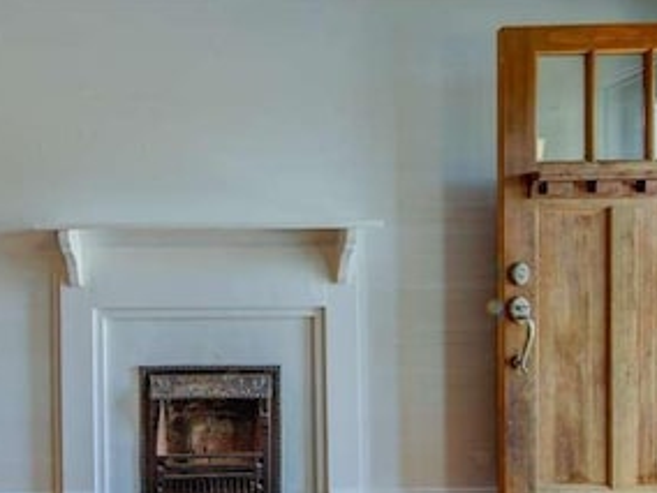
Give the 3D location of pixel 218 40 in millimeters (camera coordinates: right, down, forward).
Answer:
(-480, -881, 2846)

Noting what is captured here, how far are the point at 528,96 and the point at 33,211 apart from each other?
207 centimetres

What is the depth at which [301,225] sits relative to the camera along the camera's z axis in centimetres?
279

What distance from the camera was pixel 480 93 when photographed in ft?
10.1

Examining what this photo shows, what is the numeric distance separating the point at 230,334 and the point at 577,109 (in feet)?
5.54

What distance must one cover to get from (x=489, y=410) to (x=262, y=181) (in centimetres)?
139

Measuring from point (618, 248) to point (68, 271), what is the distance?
2.20 m

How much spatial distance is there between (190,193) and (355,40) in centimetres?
96

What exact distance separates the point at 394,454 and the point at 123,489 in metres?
1.17

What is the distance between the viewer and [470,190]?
3085mm

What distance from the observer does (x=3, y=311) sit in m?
2.72

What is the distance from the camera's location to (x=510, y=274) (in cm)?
285

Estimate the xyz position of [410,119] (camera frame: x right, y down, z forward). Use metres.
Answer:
(0.33, -0.55, 3.02)

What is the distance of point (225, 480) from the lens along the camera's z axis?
289cm

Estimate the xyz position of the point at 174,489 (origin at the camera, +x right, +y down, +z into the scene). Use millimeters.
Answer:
(-671, 1041, 2870)

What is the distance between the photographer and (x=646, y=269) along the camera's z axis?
2925 millimetres

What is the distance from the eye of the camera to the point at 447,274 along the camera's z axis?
121 inches

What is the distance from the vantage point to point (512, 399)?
2.86m
